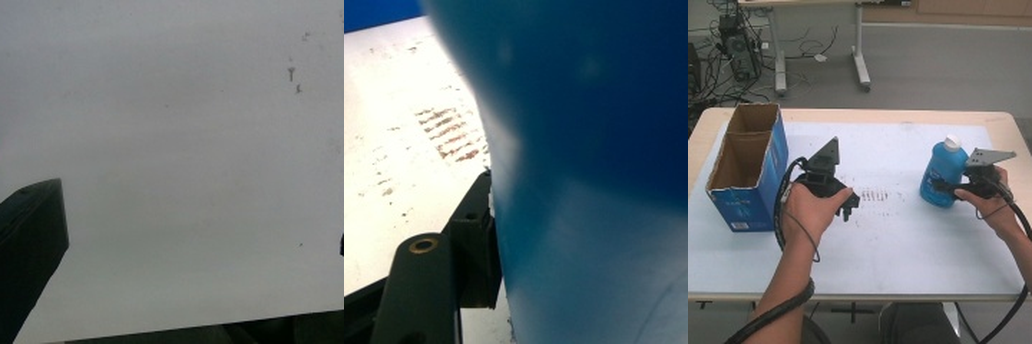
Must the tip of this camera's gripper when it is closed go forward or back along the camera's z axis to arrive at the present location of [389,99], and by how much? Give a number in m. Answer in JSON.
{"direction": "forward", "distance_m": 0.167}

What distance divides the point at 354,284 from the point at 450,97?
0.533 ft

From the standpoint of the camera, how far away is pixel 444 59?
32.2 centimetres

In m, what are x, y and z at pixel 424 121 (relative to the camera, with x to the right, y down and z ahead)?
(-0.069, -0.039, 0.253)

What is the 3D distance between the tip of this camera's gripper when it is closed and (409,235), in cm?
11.1

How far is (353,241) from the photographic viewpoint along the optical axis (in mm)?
182

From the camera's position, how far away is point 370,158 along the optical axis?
0.228 m

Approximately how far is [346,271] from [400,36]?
0.281 metres

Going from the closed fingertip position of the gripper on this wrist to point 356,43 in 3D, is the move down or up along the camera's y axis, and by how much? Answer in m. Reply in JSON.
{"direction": "up", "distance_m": 0.144}

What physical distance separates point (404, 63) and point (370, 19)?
0.351ft

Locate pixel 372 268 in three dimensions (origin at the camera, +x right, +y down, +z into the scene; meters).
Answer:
(-0.073, 0.050, 0.170)

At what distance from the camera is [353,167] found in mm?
223

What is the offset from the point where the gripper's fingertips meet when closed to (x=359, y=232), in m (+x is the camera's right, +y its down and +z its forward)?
(-0.110, 0.028, 0.076)

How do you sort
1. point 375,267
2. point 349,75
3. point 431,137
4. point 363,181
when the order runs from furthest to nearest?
point 349,75 → point 431,137 → point 363,181 → point 375,267

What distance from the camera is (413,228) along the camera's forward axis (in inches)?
7.26

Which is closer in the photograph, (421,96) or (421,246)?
(421,246)

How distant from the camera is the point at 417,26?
1.246 feet

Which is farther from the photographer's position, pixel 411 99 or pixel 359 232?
pixel 411 99

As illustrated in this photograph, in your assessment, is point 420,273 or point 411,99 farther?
point 411,99

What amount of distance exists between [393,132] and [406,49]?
0.454 ft

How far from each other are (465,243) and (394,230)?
119 millimetres

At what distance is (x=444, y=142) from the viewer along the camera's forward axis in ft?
0.766

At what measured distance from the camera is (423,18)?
0.397 metres

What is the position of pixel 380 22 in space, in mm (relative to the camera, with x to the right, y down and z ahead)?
(-155, -174, 384)

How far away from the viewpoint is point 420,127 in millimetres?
249

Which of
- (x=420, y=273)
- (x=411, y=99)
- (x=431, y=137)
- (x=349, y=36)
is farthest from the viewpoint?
(x=349, y=36)

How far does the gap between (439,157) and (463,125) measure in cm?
3.6
